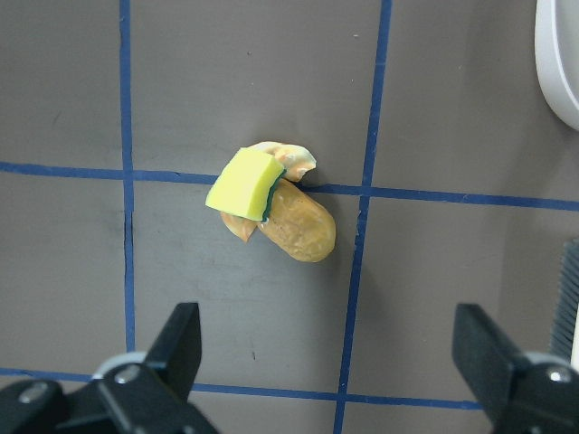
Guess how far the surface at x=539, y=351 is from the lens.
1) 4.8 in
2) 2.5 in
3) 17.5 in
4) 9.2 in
3

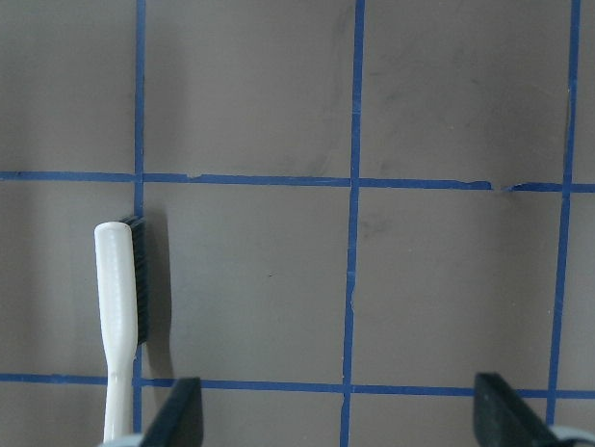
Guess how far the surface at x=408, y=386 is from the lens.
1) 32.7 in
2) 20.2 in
2

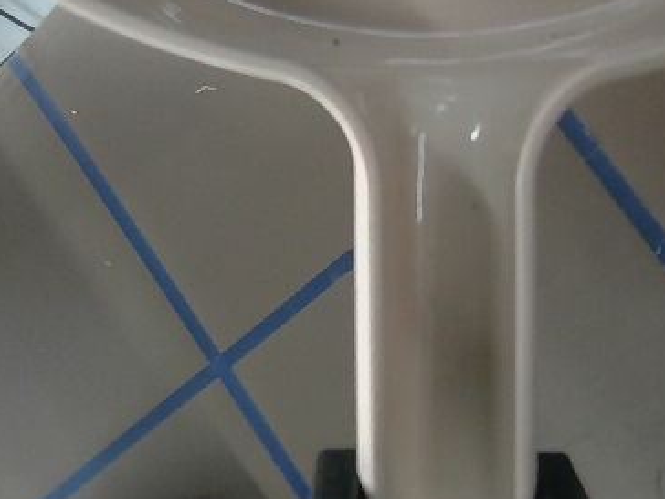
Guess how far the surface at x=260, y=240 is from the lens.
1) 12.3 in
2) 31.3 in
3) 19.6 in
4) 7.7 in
3

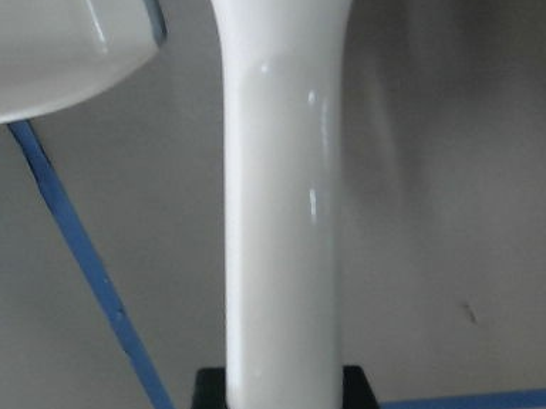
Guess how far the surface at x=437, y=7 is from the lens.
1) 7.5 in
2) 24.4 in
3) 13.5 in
1

